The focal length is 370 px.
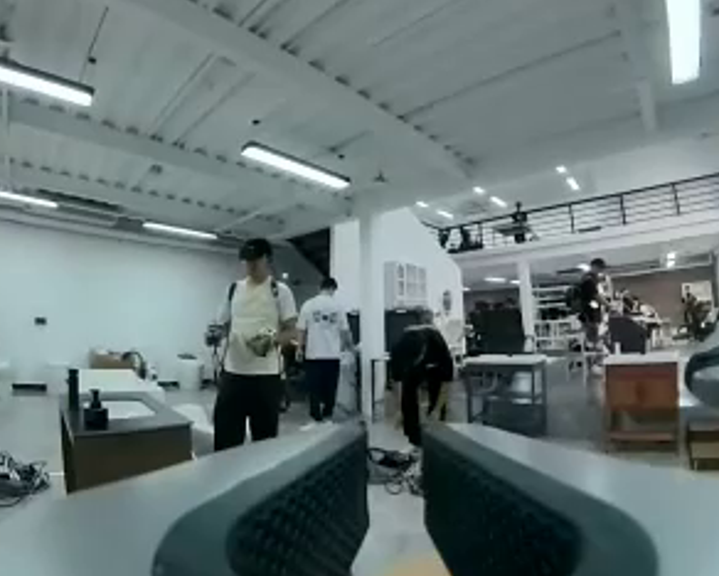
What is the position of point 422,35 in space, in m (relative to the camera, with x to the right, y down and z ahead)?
(0.379, -1.576, 1.975)

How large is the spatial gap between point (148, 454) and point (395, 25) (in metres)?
2.548

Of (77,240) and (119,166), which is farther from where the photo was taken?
(77,240)

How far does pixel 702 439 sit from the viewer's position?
2.078 meters

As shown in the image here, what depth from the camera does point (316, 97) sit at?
2.391 metres

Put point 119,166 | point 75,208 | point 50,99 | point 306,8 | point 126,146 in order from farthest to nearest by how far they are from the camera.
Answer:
point 75,208, point 119,166, point 126,146, point 50,99, point 306,8

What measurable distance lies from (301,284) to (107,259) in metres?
2.942

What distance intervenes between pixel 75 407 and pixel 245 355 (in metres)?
0.930

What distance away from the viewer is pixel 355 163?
13.154ft

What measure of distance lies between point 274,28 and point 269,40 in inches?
4.95

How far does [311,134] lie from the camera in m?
3.313

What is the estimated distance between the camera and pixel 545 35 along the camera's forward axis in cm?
187.0

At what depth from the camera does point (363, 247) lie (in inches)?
195.15

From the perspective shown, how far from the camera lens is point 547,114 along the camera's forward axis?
2.820 metres

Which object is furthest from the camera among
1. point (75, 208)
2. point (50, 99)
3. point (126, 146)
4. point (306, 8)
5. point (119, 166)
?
point (75, 208)

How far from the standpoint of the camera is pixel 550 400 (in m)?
3.363

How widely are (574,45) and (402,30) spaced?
118.9 centimetres

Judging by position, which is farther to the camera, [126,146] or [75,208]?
[75,208]

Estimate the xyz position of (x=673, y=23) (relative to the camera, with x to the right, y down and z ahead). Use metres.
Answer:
(1.584, -1.295, 1.205)

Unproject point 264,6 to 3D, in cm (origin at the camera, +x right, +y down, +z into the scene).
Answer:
(-57.1, -158.3, 172.9)

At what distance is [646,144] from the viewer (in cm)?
265.0

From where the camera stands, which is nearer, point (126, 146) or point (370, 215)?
point (126, 146)

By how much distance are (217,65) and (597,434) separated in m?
4.348
